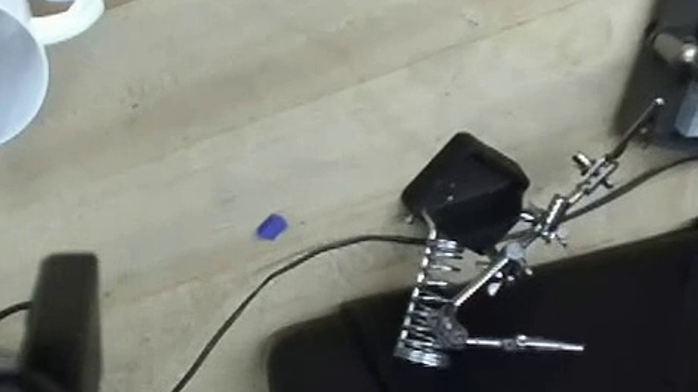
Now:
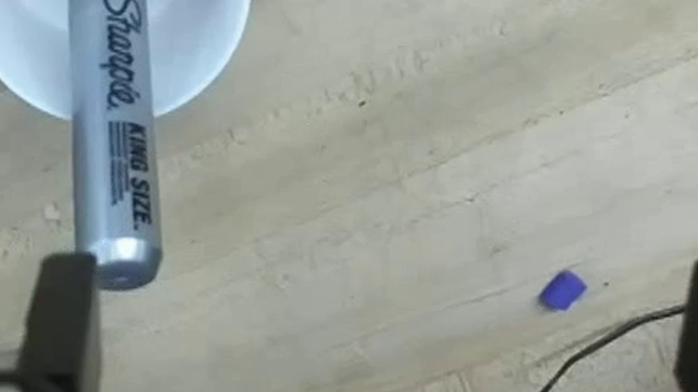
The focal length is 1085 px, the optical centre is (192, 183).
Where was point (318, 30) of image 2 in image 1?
[105, 58]
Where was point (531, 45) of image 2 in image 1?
[253, 71]
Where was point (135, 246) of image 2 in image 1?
out of view
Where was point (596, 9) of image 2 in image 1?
[297, 50]
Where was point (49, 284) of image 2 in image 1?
on the gripper
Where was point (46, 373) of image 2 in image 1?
on the gripper
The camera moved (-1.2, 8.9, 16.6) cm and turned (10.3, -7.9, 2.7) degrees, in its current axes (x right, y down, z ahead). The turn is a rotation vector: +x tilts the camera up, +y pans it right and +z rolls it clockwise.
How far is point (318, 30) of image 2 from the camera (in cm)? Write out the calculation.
Same point in image 1: (105, 58)
Lens distortion: small
With the camera's turn undone = (105, 58) rotated by (-10.3, 7.9, -2.7) degrees = (254, 255)
Parallax in y = 255 − 30 = 225 px
Pixels from centre = 255 − 183 = 72 px
Depth = (focal length × move down − pixels from centre × move ahead) / parallax = (1085 × 8.9 − 72 × 16.6) / 225 = (9656.5 − 1195.2) / 225 = 8461.3 / 225 = 37.6 cm
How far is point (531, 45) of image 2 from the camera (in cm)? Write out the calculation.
Same point in image 1: (253, 71)
Lens distortion: small
With the camera's turn undone = (253, 71) rotated by (-10.3, 7.9, -2.7) degrees = (404, 260)
Parallax in y = 260 − 45 = 215 px
Pixels from centre = 260 − 183 = 77 px
Depth = (focal length × move down − pixels from centre × move ahead) / parallax = (1085 × 8.9 − 77 × 16.6) / 215 = (9656.5 − 1278.2) / 215 = 8378.3 / 215 = 39.0 cm
